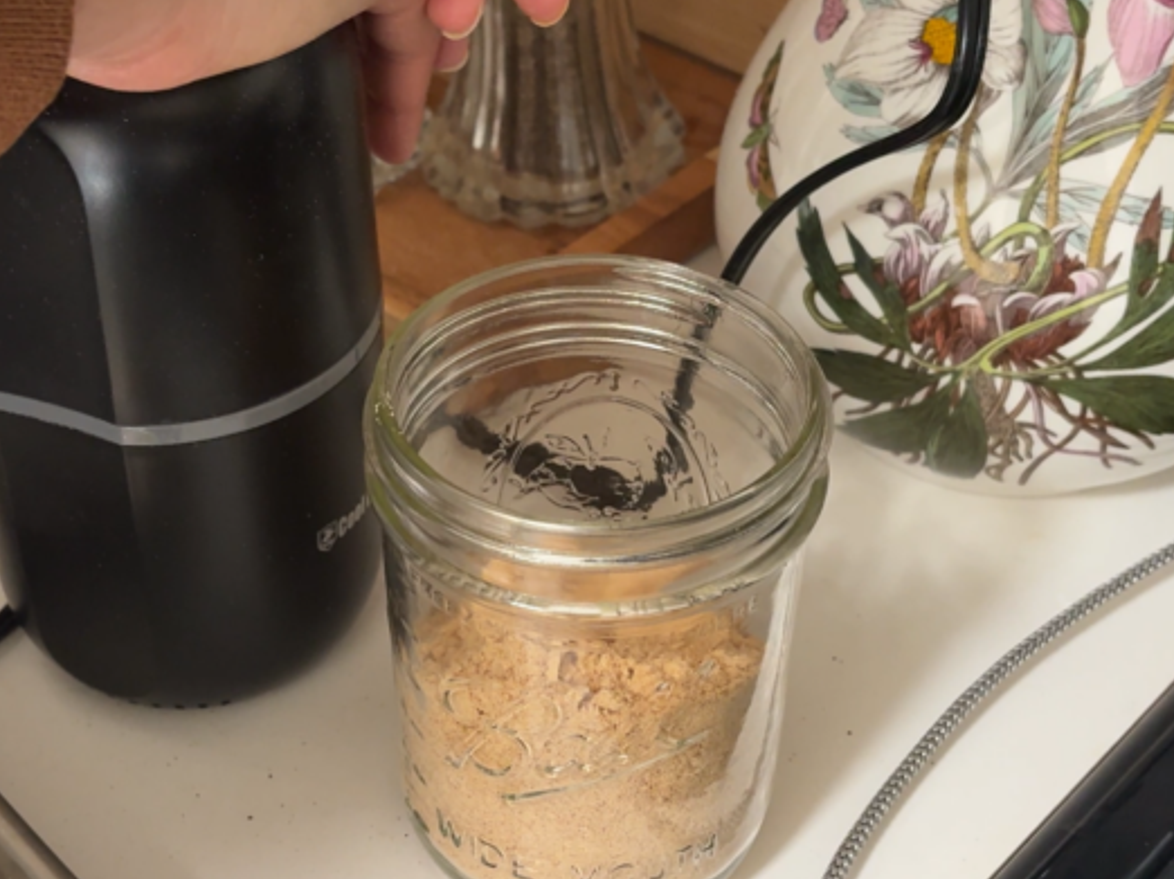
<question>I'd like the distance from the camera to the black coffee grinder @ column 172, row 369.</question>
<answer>397 mm</answer>
